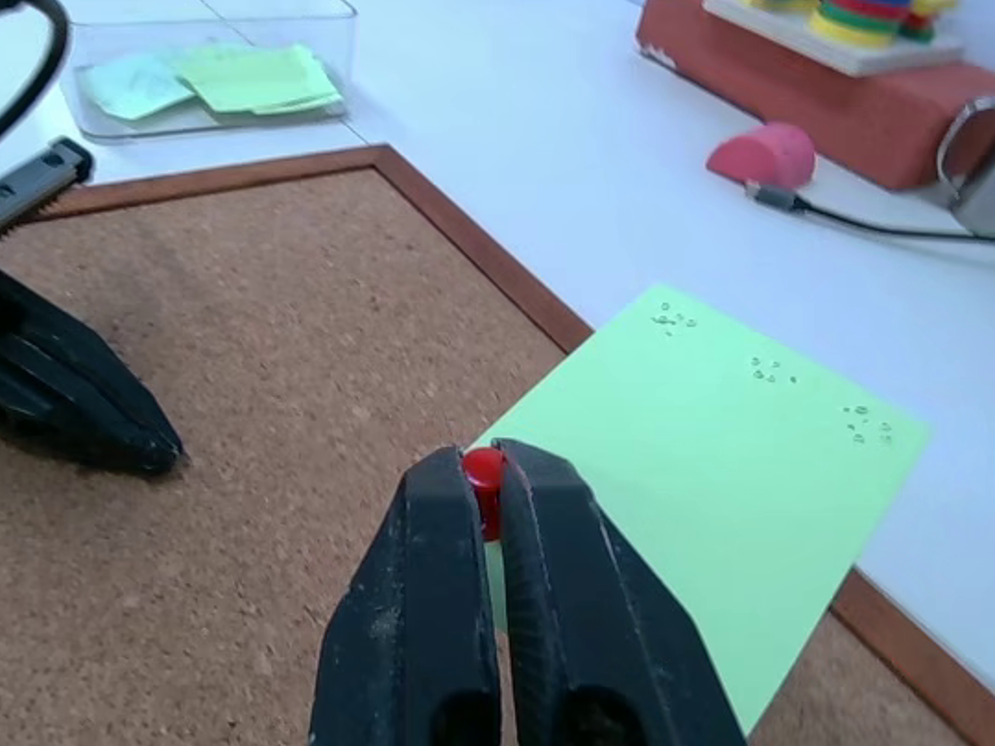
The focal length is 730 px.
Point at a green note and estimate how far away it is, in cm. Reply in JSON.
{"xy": [748, 469], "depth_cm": 12.6}
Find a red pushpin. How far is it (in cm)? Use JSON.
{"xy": [482, 464], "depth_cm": 10.0}
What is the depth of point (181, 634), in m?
0.167
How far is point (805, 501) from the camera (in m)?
0.123
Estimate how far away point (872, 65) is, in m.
0.415
